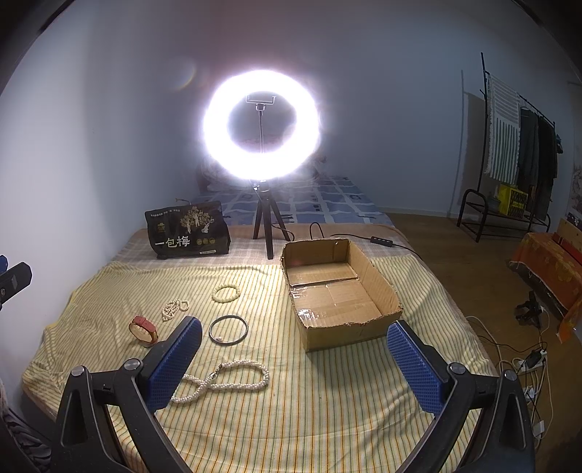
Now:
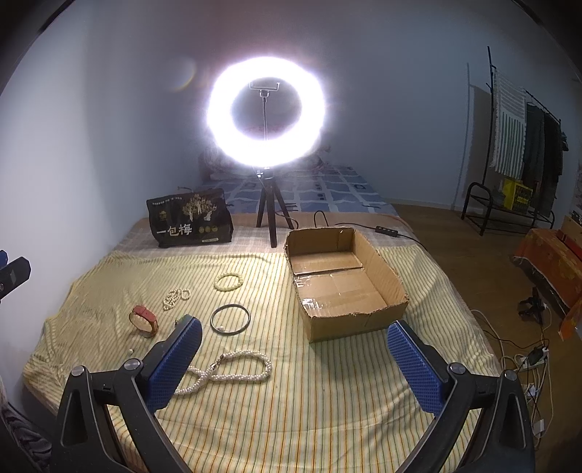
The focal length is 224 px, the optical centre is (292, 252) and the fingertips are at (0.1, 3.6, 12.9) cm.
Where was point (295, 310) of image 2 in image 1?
[292, 321]
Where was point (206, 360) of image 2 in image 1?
[205, 369]
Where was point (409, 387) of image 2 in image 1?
[406, 391]
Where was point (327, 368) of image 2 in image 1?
[324, 376]
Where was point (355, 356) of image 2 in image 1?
[351, 365]
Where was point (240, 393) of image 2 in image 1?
[239, 401]
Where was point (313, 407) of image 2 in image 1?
[310, 414]
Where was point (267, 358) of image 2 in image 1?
[264, 367]
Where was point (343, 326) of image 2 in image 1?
[339, 336]
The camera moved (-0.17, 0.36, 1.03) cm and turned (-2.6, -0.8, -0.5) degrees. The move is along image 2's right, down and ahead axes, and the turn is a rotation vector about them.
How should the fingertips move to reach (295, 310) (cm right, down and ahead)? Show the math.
Match in image 1: (292, 321)
Lens distortion: small
With the camera's turn undone = (292, 321) rotated by (2.6, 0.8, 0.5) degrees = (295, 310)
Shift in x = 295 − 295 = 0 px, too small to triangulate
Estimated depth ≈ 38.5 cm
Right of the camera ≈ 0.5 cm
Down from the camera ≈ 10.2 cm
Offset = (right, down, depth) − fingertips = (0.5, 10.2, 38.5) − (0.1, 3.6, 12.9) = (0.4, 6.6, 25.6) cm
Between the fingers? no
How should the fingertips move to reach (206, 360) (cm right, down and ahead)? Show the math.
Match in image 1: (205, 369)
Lens distortion: too large to triangulate
Estimated depth ≈ 29.6 cm
Right of the camera ≈ -13.1 cm
Down from the camera ≈ 16.4 cm
Offset = (right, down, depth) − fingertips = (-13.1, 16.4, 29.6) − (0.1, 3.6, 12.9) = (-13.2, 12.8, 16.7) cm
Between the fingers? no
